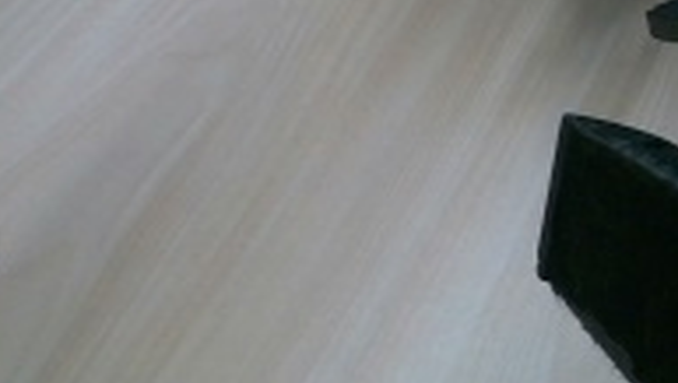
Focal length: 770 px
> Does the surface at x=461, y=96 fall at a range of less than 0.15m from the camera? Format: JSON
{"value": false}
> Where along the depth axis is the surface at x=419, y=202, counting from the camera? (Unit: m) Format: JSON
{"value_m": 0.30}
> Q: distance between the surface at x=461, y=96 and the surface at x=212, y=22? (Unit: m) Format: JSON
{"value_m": 0.10}
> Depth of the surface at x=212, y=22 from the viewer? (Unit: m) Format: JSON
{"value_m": 0.29}
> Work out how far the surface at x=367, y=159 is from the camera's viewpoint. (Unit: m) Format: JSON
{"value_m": 0.29}
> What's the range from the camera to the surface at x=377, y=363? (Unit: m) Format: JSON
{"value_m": 0.27}
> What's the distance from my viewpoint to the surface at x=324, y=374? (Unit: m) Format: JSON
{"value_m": 0.26}
